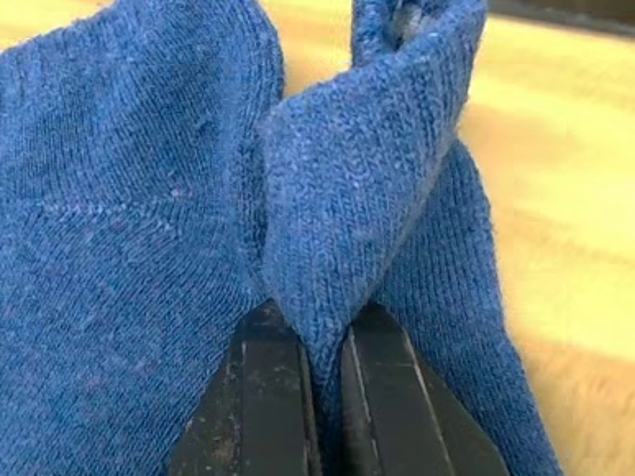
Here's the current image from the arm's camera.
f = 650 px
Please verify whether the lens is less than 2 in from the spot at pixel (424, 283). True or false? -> False.
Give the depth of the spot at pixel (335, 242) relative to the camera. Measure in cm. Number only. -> 8.2
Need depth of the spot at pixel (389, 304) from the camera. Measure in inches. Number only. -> 3.9
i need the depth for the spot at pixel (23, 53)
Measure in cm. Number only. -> 12.9
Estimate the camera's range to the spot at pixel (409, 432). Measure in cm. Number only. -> 6.8
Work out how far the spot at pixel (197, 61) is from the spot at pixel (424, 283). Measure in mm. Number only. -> 59
